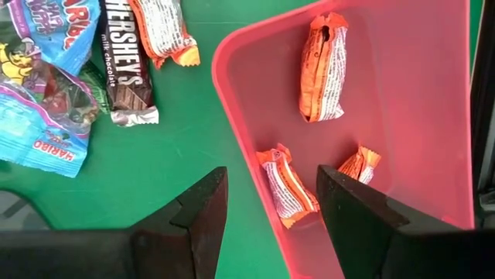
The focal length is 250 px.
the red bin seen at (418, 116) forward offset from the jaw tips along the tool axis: 7.7 cm.
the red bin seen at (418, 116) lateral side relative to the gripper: Right.
